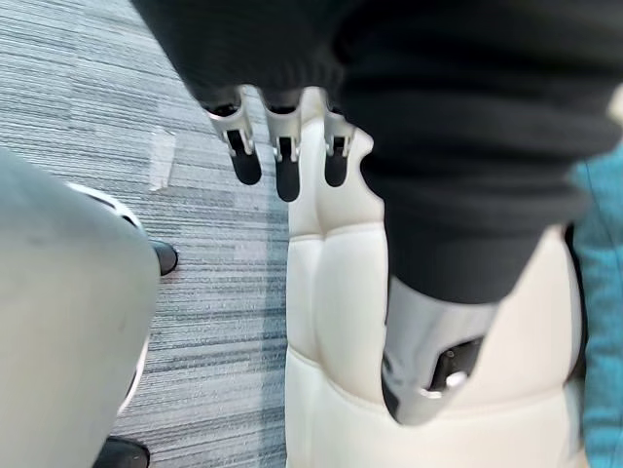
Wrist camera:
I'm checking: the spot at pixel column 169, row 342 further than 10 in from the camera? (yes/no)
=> Yes
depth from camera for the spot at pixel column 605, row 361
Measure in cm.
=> 34.5
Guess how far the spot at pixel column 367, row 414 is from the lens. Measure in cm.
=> 31.7
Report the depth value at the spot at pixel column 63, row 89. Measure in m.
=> 0.523
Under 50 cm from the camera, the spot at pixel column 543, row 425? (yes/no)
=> Yes
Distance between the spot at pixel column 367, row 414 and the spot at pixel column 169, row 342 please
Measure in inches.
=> 15.8
